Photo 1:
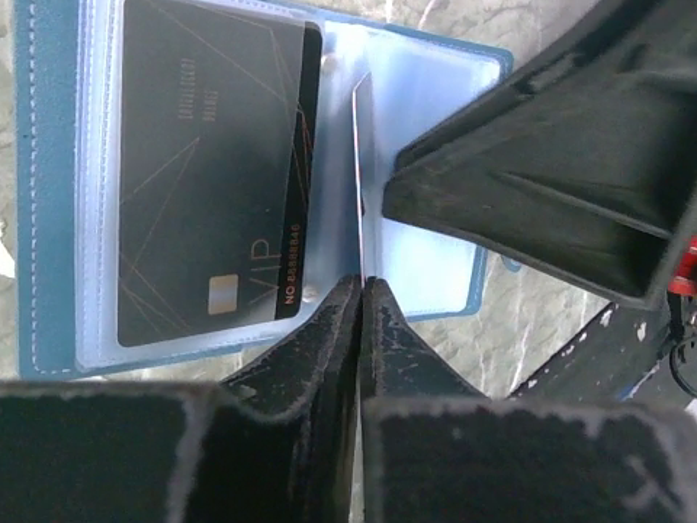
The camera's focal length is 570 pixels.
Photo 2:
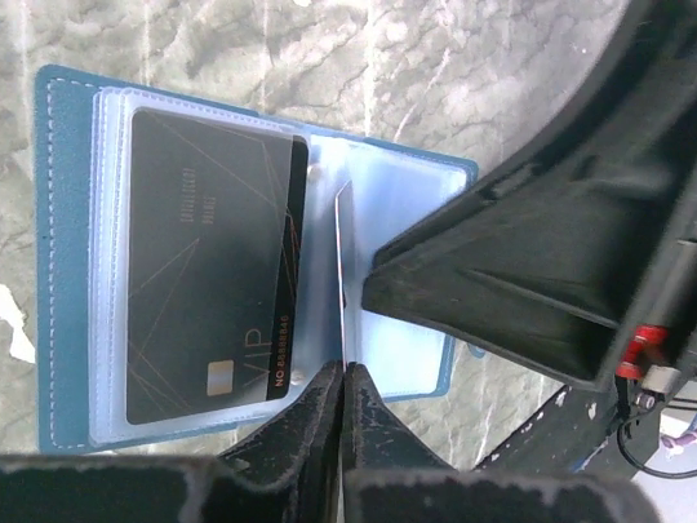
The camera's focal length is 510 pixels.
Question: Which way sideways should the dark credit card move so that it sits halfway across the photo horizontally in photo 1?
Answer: right

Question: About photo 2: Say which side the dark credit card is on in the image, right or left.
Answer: left

